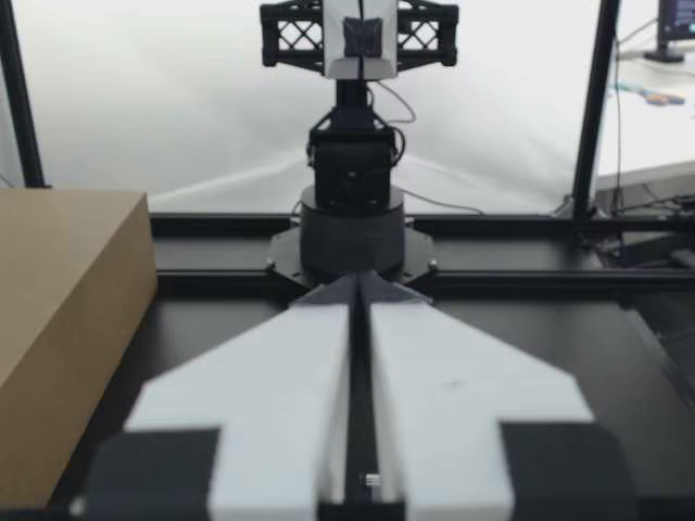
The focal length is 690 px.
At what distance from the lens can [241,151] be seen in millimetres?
1063

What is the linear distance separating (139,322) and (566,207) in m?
0.57

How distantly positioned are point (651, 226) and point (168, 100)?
2.243ft

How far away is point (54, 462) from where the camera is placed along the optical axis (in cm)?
52.6

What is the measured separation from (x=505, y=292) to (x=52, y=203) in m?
0.49

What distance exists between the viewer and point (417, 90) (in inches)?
40.50

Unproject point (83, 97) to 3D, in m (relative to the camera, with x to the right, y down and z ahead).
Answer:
(-0.373, -0.209, 0.903)

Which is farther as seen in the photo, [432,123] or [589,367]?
[432,123]

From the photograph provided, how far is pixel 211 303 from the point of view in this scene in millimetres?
766

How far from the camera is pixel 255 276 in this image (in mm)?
794

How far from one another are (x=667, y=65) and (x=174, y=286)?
149.3 centimetres

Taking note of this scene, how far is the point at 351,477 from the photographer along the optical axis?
53.7cm

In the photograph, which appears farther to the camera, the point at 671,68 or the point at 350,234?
the point at 671,68

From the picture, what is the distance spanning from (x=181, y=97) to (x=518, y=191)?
50.1 cm

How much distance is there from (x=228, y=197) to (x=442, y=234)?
336mm

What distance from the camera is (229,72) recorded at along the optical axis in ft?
3.26

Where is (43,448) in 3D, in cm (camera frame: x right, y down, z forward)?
(-23.7, 14.1, 50.5)

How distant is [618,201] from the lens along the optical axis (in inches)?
39.58

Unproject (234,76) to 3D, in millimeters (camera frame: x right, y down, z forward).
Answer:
(-195, -261, 1002)

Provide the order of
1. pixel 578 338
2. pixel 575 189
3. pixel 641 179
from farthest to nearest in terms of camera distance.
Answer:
pixel 641 179 > pixel 575 189 > pixel 578 338

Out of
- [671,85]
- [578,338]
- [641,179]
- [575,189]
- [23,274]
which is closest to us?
[23,274]

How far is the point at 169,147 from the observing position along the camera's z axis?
1.00 m

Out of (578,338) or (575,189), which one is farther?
(575,189)
